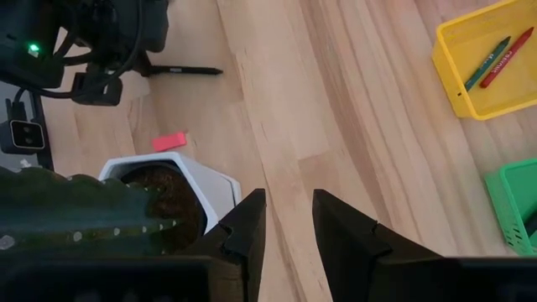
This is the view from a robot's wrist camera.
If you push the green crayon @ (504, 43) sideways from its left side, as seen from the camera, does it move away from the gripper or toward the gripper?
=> Away from the gripper.
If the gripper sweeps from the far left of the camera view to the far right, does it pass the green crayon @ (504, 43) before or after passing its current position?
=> After.
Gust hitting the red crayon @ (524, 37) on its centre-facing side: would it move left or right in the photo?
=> Right.
